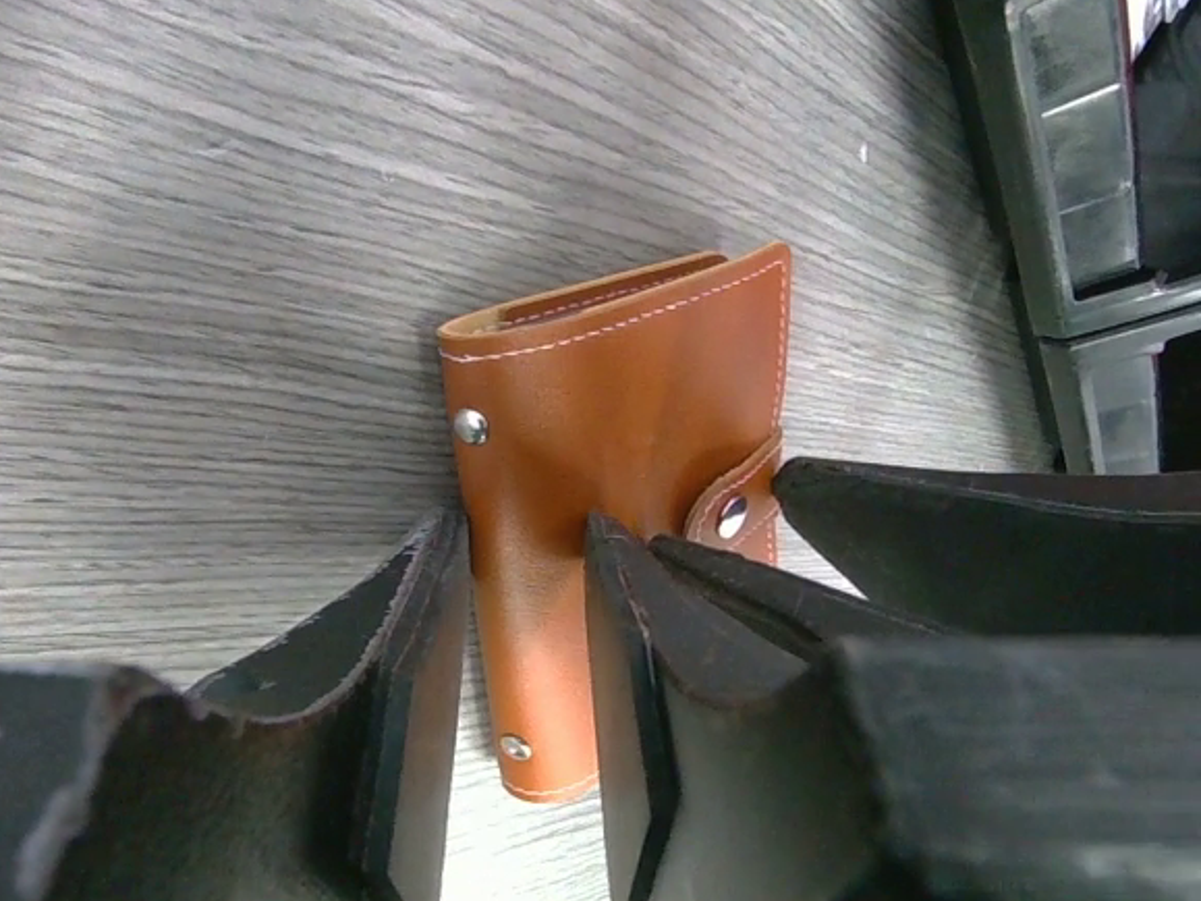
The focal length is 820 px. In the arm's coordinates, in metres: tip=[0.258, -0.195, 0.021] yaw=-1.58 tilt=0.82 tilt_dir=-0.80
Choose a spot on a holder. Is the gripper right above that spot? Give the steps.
Holder: at (623, 399)
Where the gripper would land: (521, 533)
Offset right in the picture ≈ 0.016 m
Offset up in the picture ≈ 0.025 m
Picture right, in the arm's axes = (cos(yaw), sin(yaw)) = (cos(-1.58), sin(-1.58)) = (-0.009, -1.000)
Picture up, in the arm's axes = (-sin(yaw), cos(yaw)) = (1.000, -0.009)
Move = offset right * picture right + offset up * picture up = 0.016 * (-0.009, -1.000) + 0.025 * (1.000, -0.009) = (0.025, -0.016) m
New position = tip + move = (0.258, -0.195) + (0.025, -0.016) = (0.283, -0.211) m
Length of the move = sqrt(0.025^2 + (-0.016)^2) = 0.030 m
Lined up (within 0.02 m)? 0.030 >= 0.02, so no
